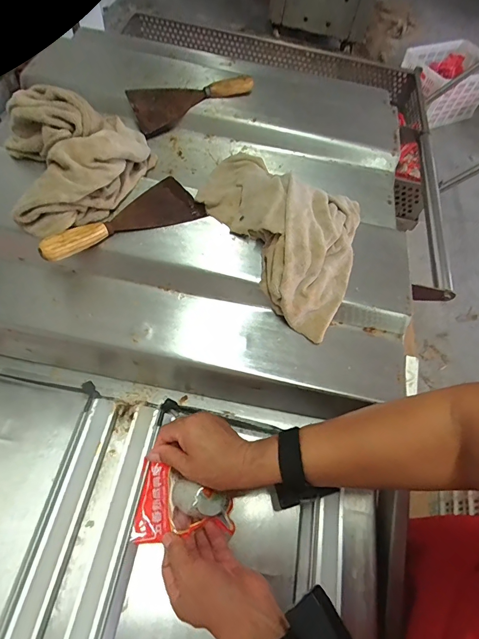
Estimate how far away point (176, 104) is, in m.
0.620
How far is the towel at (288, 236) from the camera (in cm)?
50.0
